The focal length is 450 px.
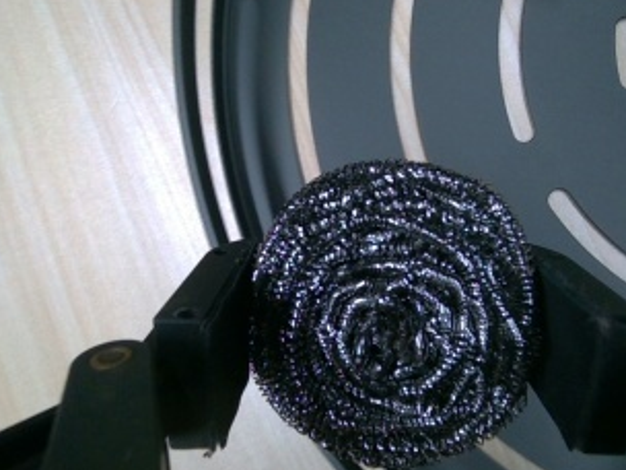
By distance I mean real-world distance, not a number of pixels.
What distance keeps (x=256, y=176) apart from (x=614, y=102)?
134mm

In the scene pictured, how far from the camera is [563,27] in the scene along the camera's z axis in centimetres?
15.6

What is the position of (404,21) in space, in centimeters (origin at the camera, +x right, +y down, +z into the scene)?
(3.5, -8.1, 16.7)

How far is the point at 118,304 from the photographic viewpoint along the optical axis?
0.632ft

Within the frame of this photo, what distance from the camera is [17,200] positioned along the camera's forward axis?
0.664ft

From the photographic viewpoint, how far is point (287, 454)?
17.8cm

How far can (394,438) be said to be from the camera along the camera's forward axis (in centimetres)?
7.0

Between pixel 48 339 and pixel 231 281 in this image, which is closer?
pixel 231 281

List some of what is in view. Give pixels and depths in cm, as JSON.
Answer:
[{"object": "slotted tray floor", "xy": [476, 73], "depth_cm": 16.2}, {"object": "round steel-wool scourer", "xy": [394, 269], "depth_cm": 6.7}]

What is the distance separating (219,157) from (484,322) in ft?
0.457

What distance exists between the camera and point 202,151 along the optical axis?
0.185m

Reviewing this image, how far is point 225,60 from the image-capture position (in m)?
0.180

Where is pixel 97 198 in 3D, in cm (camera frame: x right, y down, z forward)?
(-9.1, -1.5, 19.5)

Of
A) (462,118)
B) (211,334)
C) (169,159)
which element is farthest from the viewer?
(169,159)

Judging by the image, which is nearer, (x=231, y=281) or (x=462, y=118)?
(x=231, y=281)

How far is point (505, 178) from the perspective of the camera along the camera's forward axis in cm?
16.1

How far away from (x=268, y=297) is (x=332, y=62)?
12.7cm

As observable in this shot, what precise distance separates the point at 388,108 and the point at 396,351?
12.2 centimetres
